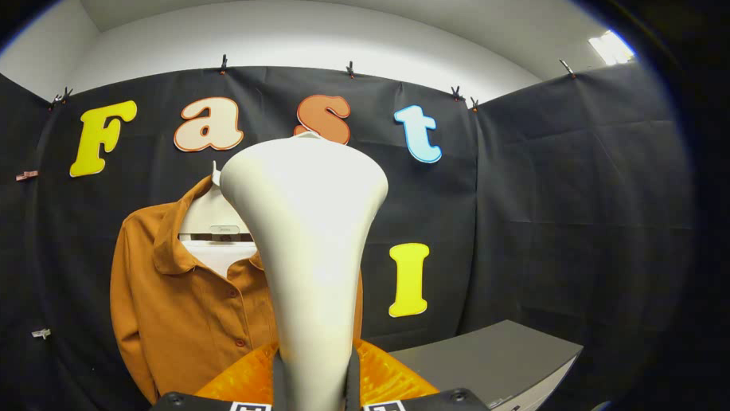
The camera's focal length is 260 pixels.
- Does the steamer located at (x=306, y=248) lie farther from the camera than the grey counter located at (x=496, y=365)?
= No
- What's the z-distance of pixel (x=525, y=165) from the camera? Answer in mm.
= 914
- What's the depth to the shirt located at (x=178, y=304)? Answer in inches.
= 11.5
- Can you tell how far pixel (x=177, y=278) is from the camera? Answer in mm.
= 300
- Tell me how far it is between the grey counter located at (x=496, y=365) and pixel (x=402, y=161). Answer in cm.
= 78.7
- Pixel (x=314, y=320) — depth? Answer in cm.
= 9.6
